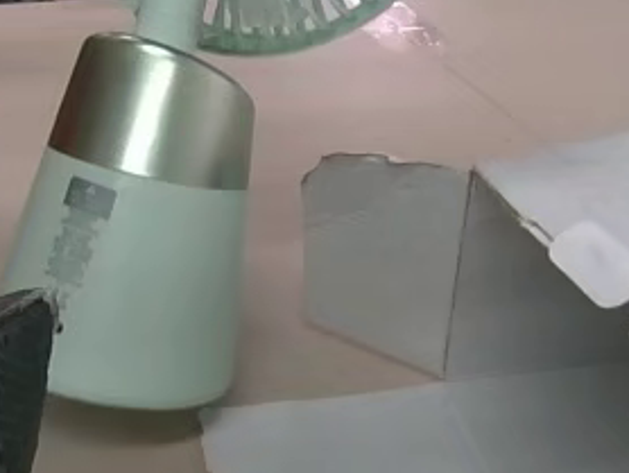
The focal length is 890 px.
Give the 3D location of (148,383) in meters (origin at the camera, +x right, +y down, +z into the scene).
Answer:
(-0.048, 0.042, 0.253)

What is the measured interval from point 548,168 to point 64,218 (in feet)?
0.453

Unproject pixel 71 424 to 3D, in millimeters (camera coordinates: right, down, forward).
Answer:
(-77, 60, 279)

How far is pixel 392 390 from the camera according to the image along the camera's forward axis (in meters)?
0.299

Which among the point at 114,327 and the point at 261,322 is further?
the point at 261,322

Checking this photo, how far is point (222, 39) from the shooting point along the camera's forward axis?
30.2cm

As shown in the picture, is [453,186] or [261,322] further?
[261,322]

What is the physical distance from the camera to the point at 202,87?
0.825 ft

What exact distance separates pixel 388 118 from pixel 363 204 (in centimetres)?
21.8

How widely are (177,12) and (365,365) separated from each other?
0.445 feet

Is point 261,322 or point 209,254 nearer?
point 209,254

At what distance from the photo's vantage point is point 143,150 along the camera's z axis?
245 mm

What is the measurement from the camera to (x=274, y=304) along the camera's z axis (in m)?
0.339

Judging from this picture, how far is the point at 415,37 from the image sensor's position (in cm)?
61.9

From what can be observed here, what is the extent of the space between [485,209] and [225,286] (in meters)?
0.082

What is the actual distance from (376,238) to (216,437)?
0.268 ft

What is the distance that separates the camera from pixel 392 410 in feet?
0.950

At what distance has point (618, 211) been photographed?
0.764 feet

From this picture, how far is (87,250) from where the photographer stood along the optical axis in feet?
0.805

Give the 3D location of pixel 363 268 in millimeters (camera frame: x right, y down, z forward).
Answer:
(16, 11, 301)

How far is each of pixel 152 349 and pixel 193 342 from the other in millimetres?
13
